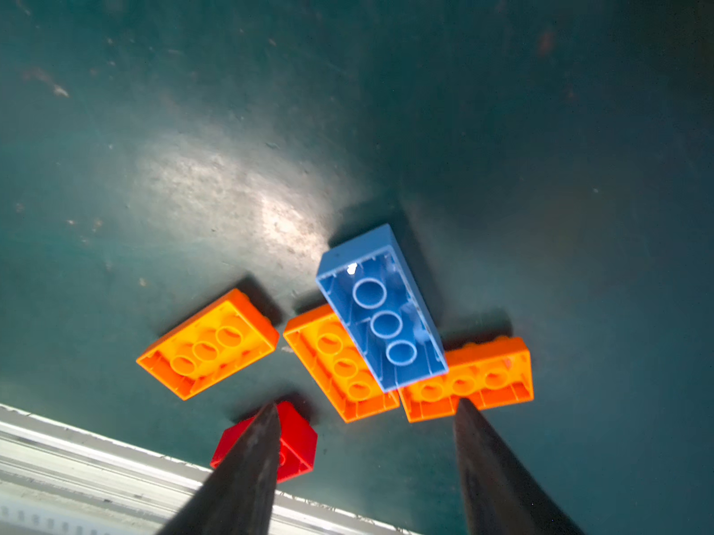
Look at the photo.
Would the fingertips end up beyond the small orange brick at pixel (x=488, y=376) if the gripper moved forward exactly 3 cm? No
which way should the gripper go, right or left, to give the small orange brick at pixel (x=488, y=376) more room? left
Direction check: does moving the small orange brick at pixel (x=488, y=376) to the blue lego at pixel (x=366, y=283) mean going left or right in the image? left
Up or down in the image: which way must the blue lego at pixel (x=366, y=283) move to reach the small orange brick at pixel (x=488, y=376)? down
